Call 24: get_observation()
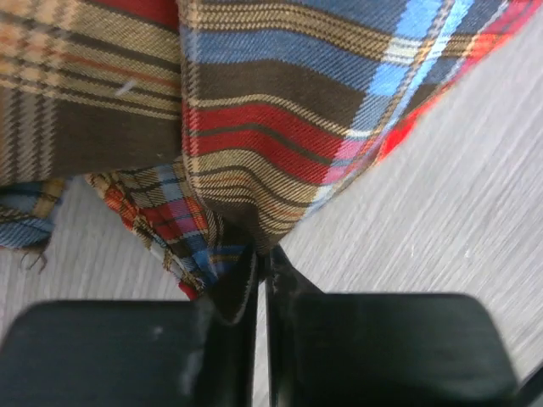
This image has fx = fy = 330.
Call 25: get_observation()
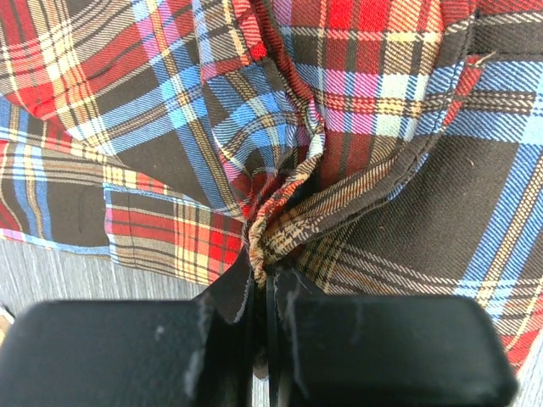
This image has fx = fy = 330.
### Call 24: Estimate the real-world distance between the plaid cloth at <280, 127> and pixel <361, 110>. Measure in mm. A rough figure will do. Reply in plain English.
Taking depth into account, the plaid cloth at <280, 127> and pixel <361, 110> are 21 mm apart.

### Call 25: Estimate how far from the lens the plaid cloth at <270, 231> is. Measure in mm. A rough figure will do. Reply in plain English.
The depth of the plaid cloth at <270, 231> is 123 mm.

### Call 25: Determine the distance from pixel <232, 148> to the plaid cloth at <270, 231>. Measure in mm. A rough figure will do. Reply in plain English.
Going straight from pixel <232, 148> to the plaid cloth at <270, 231> covers 34 mm.

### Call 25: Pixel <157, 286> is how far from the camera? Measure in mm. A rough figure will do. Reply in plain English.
Pixel <157, 286> sits 223 mm from the camera.

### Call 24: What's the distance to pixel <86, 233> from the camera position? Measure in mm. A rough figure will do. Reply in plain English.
As far as I can tell, pixel <86, 233> is 141 mm from the camera.

